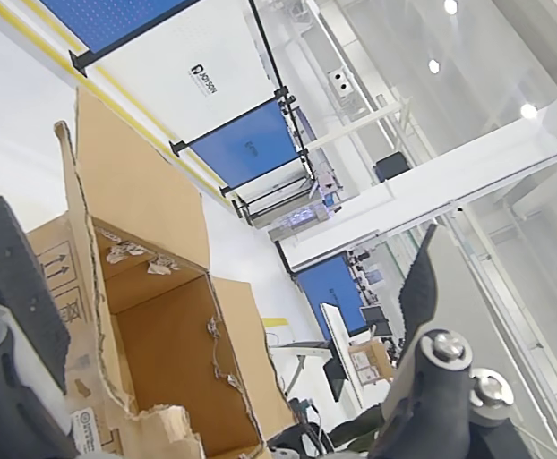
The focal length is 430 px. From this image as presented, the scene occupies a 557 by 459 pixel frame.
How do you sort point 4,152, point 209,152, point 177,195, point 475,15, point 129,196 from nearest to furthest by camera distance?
point 129,196 < point 177,195 < point 4,152 < point 209,152 < point 475,15

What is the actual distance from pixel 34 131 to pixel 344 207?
16.588 ft

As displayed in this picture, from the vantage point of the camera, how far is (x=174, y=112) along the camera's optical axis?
3300mm

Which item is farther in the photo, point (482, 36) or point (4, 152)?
point (482, 36)

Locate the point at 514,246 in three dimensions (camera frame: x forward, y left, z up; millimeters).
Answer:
(7351, -3774, -271)

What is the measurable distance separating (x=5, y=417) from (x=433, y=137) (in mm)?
7662

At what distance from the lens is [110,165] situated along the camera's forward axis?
382mm

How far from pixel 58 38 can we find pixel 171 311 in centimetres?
242.7

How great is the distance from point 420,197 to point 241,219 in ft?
8.133

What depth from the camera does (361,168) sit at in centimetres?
700.4

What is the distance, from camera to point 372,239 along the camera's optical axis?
632.4cm

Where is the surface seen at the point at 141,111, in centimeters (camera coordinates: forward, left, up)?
(312.3, 102.7, 90.1)

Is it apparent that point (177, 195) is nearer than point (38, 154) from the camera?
Yes

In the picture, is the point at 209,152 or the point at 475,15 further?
the point at 475,15

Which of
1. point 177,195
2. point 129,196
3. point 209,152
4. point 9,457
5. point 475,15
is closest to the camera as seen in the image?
point 9,457

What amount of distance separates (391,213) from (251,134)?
2.866m

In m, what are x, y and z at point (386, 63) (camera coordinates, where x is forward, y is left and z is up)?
(7.230, -1.783, 2.761)

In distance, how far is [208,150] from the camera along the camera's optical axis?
13.056ft

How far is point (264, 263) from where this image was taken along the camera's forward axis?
5379 millimetres

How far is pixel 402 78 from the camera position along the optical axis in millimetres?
7214

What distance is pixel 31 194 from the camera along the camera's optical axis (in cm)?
150.8

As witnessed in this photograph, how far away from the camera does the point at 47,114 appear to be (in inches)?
73.24

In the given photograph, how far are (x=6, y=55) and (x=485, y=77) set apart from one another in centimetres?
637.6
